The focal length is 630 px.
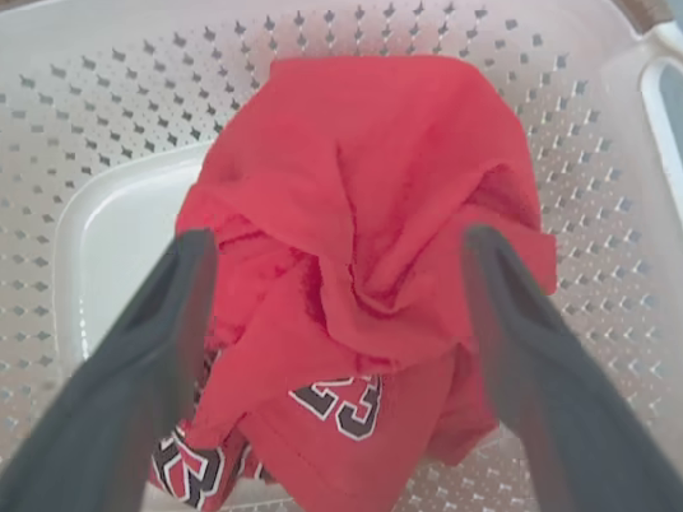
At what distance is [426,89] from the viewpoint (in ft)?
0.839

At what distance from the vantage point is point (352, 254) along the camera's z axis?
0.231 meters

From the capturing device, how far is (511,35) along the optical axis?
26.6 cm

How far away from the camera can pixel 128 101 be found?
0.294 meters

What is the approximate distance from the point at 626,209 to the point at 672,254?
3.1 centimetres

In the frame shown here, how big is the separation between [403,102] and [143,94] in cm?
12.4

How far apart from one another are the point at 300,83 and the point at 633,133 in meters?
0.138

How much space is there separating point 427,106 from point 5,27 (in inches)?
6.35

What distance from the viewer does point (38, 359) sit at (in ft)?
1.005

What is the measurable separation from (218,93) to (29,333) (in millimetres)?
145

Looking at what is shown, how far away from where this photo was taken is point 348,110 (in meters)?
0.251

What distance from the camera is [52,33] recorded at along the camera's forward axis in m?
0.235

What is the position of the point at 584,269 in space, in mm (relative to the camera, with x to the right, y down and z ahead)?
(118, 6, 306)

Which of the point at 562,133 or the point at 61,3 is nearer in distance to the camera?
the point at 61,3

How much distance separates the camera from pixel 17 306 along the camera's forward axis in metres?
0.296

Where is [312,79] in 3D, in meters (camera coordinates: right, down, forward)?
(-0.012, -0.074, 0.260)

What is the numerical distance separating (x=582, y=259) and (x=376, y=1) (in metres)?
0.157

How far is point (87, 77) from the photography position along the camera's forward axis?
26.7cm

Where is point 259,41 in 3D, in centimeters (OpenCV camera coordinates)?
(-3.6, -9.3, 26.8)
